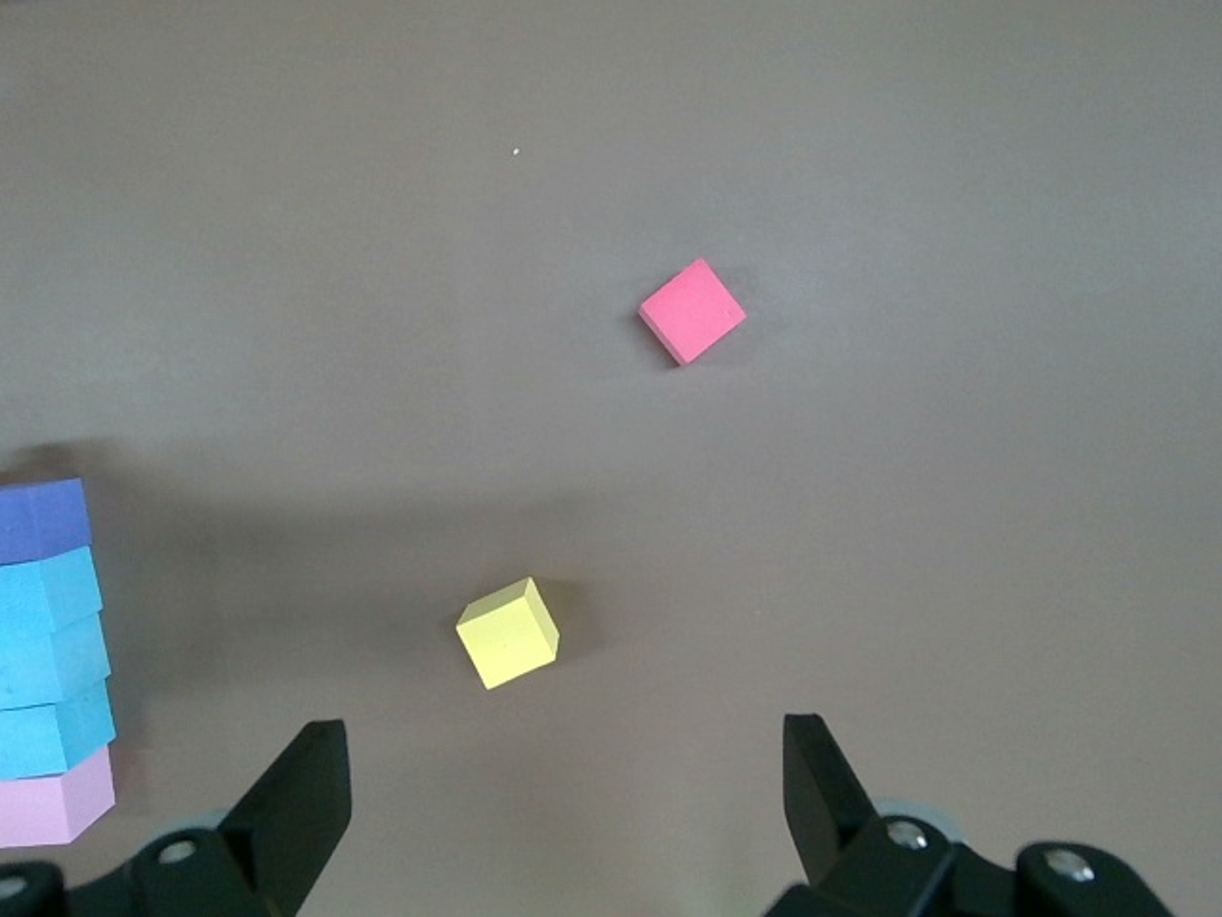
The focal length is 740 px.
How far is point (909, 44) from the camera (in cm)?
60.1
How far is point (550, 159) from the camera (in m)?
0.612
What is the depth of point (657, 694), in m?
0.663
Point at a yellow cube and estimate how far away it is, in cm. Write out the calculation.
Position in the image: (506, 629)
Opposite edges: (469, 652), (548, 614)
Apparent size = √((548 − 469)² + (652 − 614)²) = 88 px
Actual size ≈ 7.1 cm
Distance from the camera = focal length × actual size / apparent size = 740 × 7.1 / 88 = 59.7 cm
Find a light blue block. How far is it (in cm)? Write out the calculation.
Position in the image: (48, 740)
Opposite edges: (45, 706), (64, 772)
Apparent size = √((64 − 45)² + (772 − 706)²) = 69 px
Actual size ≈ 5.8 cm
Distance from the camera = focal length × actual size / apparent size = 740 × 5.8 / 69 = 62.2 cm
